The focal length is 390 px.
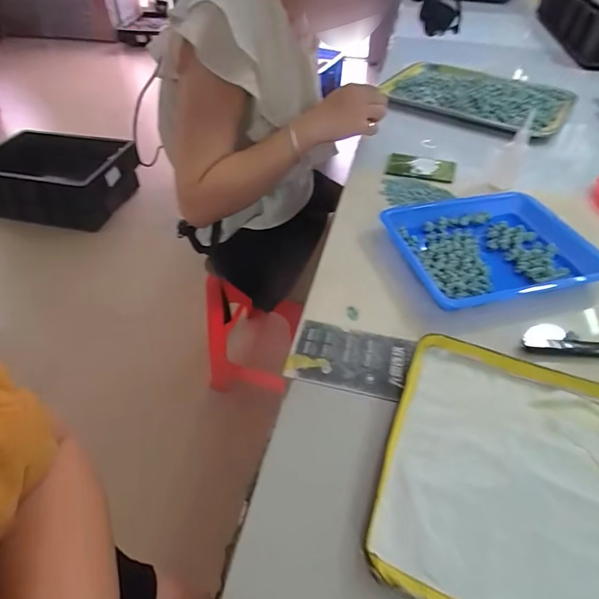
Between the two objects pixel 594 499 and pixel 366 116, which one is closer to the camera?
pixel 594 499

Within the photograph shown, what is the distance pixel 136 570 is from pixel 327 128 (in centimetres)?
60.5

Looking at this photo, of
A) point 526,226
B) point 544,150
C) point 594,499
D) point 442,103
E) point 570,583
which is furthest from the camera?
point 544,150

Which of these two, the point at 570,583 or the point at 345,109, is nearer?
the point at 570,583

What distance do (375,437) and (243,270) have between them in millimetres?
577

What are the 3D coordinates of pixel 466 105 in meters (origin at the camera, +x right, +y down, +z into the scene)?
(0.314, -0.363, 0.731)

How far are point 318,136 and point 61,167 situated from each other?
5.227 ft

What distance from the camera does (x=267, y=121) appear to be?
62.1 cm

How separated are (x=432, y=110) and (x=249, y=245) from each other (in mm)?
435

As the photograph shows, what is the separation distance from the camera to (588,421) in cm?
30.7

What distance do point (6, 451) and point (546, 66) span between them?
1.359 metres

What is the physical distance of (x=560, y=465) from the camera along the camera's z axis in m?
0.284

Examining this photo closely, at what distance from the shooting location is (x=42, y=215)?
174.5cm

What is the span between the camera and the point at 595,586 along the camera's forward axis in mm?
239

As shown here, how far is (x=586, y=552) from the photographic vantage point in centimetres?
25.1

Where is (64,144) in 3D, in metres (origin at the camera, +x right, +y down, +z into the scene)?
(-1.107, -0.732, 1.839)

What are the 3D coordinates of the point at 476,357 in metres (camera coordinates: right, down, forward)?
(0.154, 0.050, 0.339)

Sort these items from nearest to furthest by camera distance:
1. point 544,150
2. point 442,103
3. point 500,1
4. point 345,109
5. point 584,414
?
point 584,414
point 345,109
point 442,103
point 544,150
point 500,1

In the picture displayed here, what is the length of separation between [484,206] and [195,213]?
0.415m

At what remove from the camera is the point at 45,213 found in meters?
1.737

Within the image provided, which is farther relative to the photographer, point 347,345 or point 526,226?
point 526,226

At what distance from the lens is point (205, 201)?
23.38 inches

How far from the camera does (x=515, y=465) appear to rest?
28.2 centimetres
